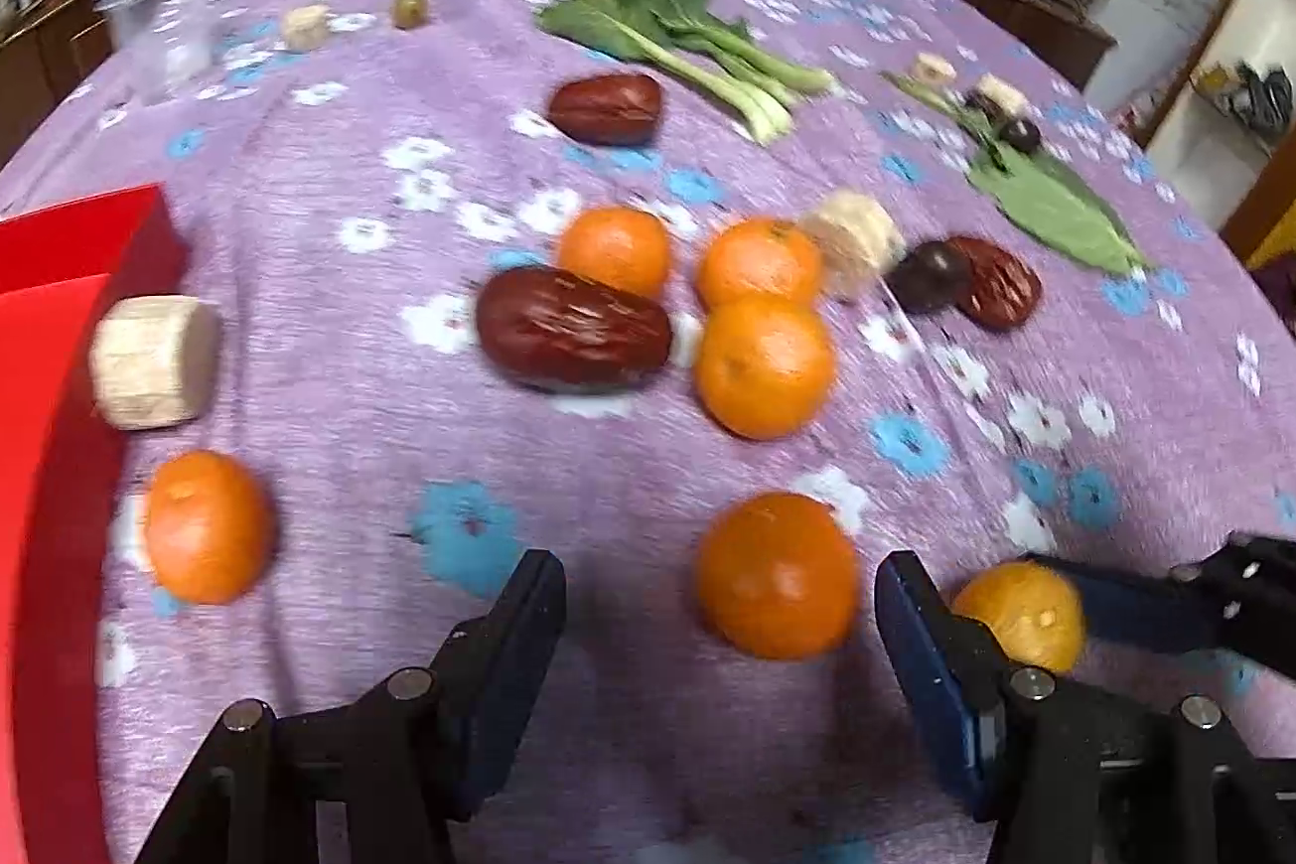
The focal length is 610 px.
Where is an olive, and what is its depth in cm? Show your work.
Pixel: (935, 271)
Edges: (906, 254), (954, 302)
Span in pixels = sqrt((954 - 906)^2 + (302 - 254)^2) = 68 px
True span ≈ 2.3 cm
Distance from the camera = focal length * true span / span in pixels = 610 * 2.3 / 68 = 20.6 cm
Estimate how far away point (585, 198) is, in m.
0.195
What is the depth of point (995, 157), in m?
0.283
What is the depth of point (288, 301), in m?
0.150
